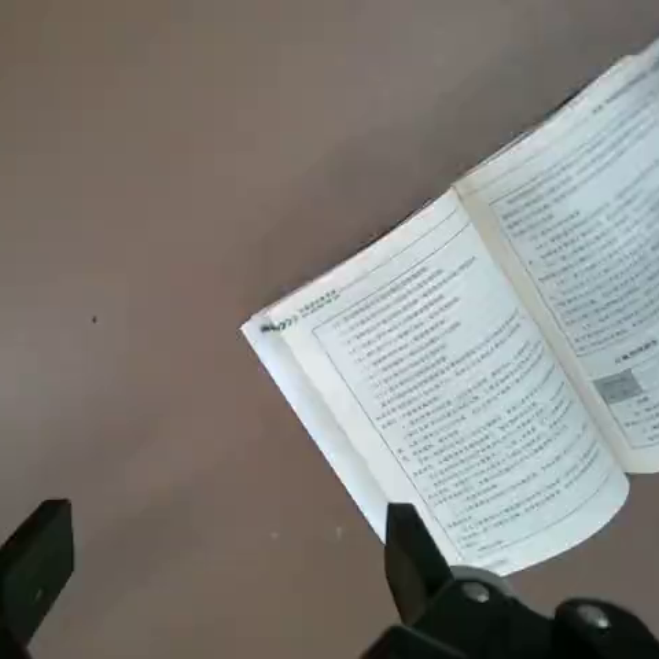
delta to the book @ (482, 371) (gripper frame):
Right 0.142 m / up 0.008 m / forward 0.175 m
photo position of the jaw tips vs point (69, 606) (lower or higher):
Higher
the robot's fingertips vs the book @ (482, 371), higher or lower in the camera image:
Lower
